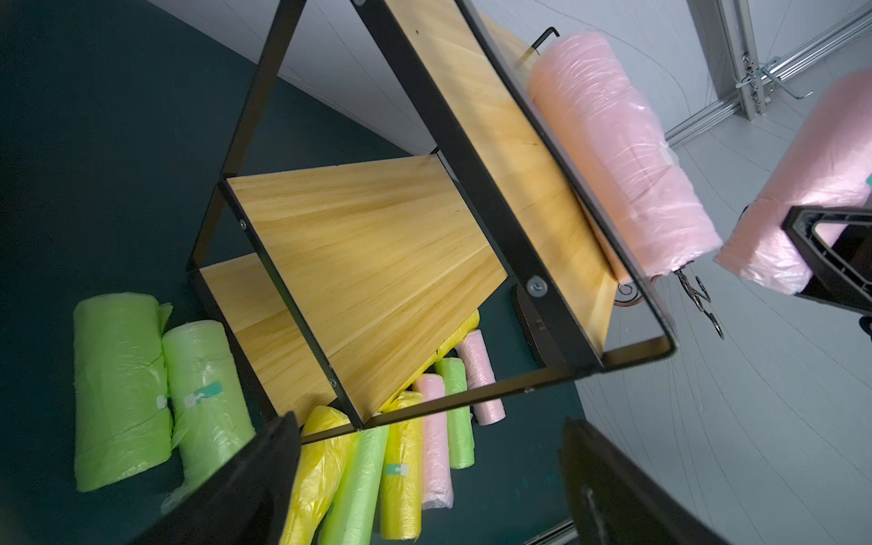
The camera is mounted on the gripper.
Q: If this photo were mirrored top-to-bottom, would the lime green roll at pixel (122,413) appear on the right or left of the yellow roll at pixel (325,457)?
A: Left
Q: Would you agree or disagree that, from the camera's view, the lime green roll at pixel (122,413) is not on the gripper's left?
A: Disagree
